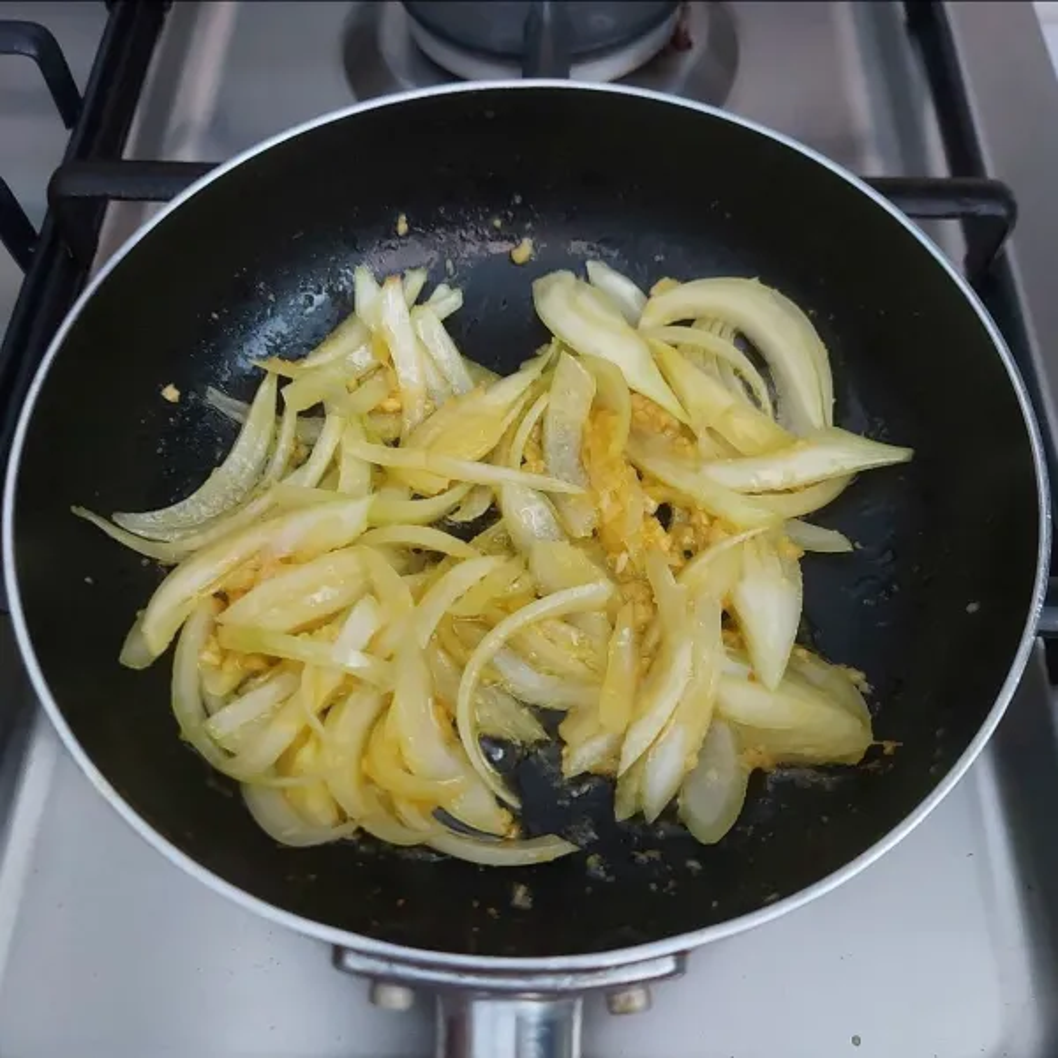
**How far away does the spot at pixel (57, 371) sit from the point where this was shot? (Unit: cm)**
I'd estimate 38.2 cm.

**Please give distance of the sliced onion at pixel (240, 551) from the yellow onion strip at pixel (498, 642). (Unit: cm)**
Around 6.5 cm.

**How far does the yellow onion strip at pixel (498, 642) lie from the point of view of this shot? (Unit: cm)**
Looks like 38.1 cm.

**Calculate the distance from the spot at pixel (57, 371) to the spot at pixel (1021, 879). (Unit: cm)**
Looks like 24.6 cm.

**What is the distance between the camera and the sliced onion at pixel (240, 551)? (Unit: cm)**
Close to 39.0 cm.

